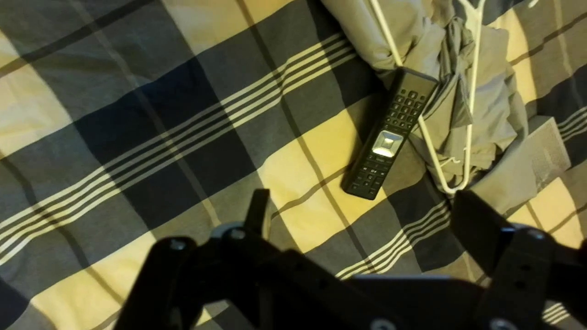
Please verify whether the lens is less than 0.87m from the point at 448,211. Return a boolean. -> true
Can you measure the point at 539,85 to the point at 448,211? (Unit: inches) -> about 9.9in
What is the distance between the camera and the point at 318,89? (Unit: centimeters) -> about 45.6cm
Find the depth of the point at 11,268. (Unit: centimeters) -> about 38.0cm
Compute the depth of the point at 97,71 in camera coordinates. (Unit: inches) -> about 14.8in
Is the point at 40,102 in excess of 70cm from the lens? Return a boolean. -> false
